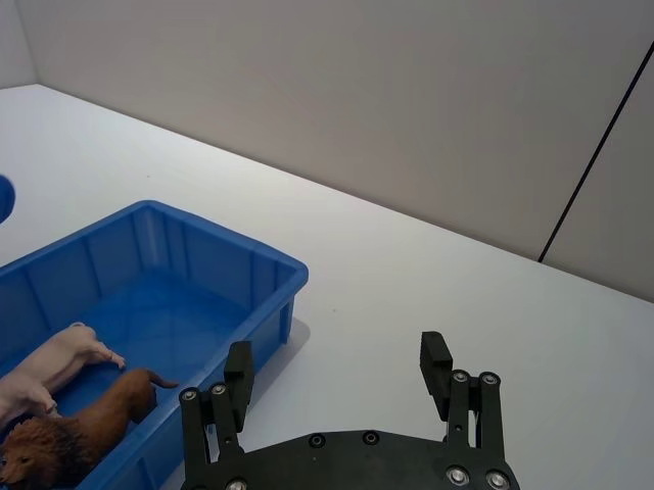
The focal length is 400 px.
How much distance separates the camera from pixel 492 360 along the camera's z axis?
0.35 m

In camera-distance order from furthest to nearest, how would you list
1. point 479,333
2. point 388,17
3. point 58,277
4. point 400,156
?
point 400,156 > point 388,17 > point 479,333 > point 58,277

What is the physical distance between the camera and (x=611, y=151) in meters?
0.41

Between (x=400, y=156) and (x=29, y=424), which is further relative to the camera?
(x=400, y=156)

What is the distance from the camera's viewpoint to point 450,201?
0.52 metres

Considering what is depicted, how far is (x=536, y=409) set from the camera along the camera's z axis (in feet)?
1.04

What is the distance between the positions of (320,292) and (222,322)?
10.1 cm

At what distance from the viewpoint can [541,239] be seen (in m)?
0.48

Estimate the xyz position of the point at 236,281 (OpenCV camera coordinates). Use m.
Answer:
(-0.077, 0.032, 0.355)

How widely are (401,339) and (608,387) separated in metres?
0.18

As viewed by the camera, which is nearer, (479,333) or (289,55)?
(479,333)

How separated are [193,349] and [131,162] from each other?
0.37 meters

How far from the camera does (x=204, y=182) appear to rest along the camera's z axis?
0.56m

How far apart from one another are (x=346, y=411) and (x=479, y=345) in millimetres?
146

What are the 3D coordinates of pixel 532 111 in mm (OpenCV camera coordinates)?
(221, -142, 423)

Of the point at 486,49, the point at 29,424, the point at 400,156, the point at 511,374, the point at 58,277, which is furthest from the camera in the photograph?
the point at 400,156

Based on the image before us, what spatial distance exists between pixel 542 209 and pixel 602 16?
195 millimetres

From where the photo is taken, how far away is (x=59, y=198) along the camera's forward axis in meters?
0.49

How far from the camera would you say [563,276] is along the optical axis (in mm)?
464

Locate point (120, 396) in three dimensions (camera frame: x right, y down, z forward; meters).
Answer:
(-0.114, 0.085, 0.223)

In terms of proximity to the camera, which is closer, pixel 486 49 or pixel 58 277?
pixel 58 277

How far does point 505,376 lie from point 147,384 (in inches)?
11.02

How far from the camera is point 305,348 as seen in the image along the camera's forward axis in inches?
13.45
